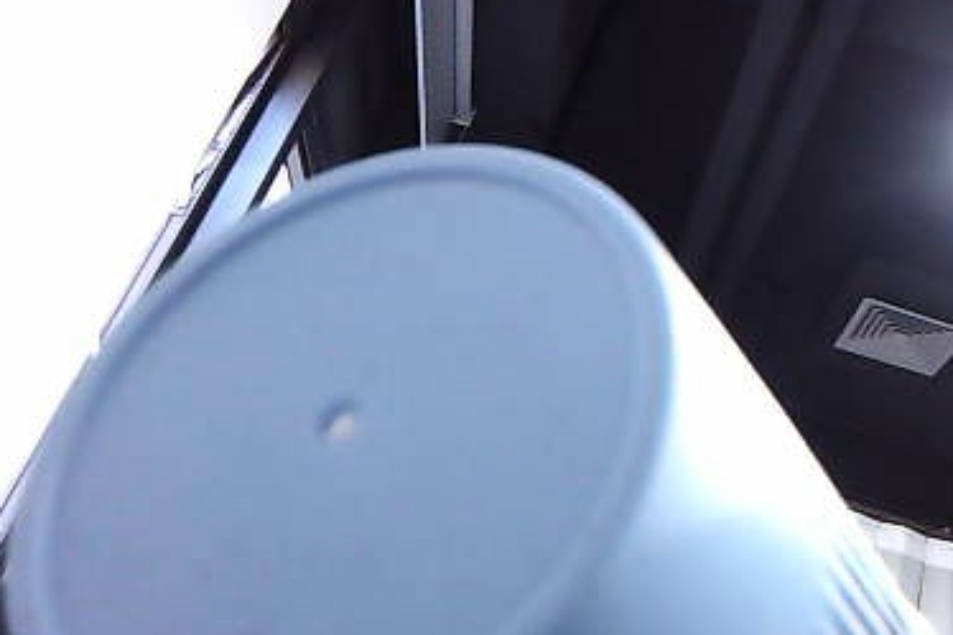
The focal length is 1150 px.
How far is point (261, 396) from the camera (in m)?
0.087
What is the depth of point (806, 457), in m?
0.097
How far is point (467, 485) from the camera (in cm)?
7.7
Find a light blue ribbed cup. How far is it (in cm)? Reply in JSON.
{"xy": [419, 529], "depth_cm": 7.6}
